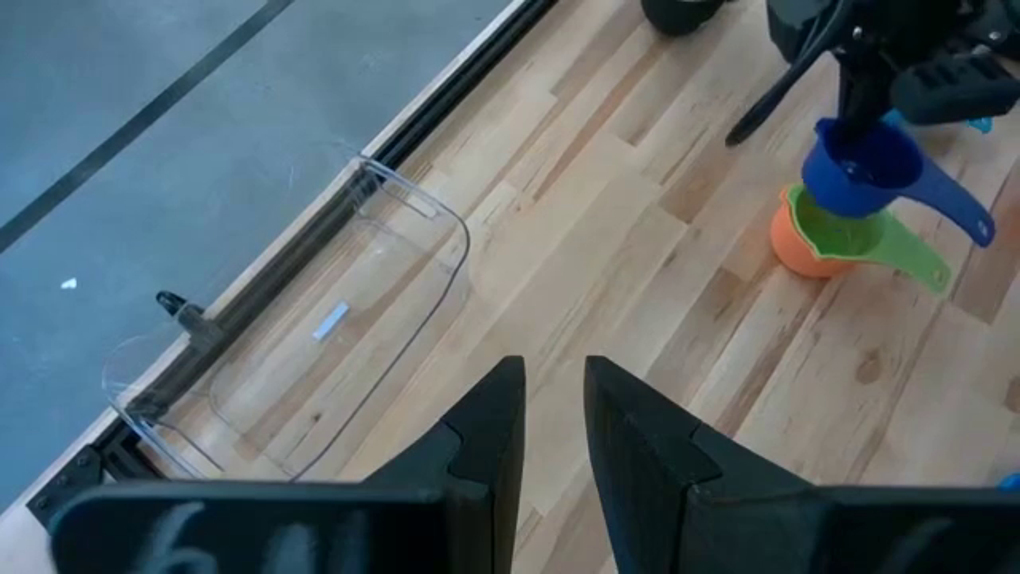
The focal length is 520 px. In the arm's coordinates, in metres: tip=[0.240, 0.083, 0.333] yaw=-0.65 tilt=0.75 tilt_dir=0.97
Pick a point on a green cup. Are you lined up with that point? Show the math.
Green cup: at (863, 239)
Going straight down, the gripper lands at: (545, 476)
Gap right in the image ≈ 0.265 m
Gap up in the image ≈ 0.178 m
Image right, in the arm's axes = (cos(yaw), sin(yaw)) = (cos(-0.65), sin(-0.65)) = (0.796, -0.605)
Image up, in the arm's axes = (-sin(yaw), cos(yaw)) = (0.605, 0.796)
Move = gap right × image right + gap up × image up = 0.265 × (0.796, -0.605) + 0.178 × (0.605, 0.796) = (0.319, -0.019) m
Goal = tip + move = (0.240, 0.083) + (0.319, -0.019) = (0.559, 0.064) m
Length of the move = √(0.319² + (-0.019)²) = 0.320 m
Lined up (within 0.02 m)? 0.320 ≥ 0.02, so no
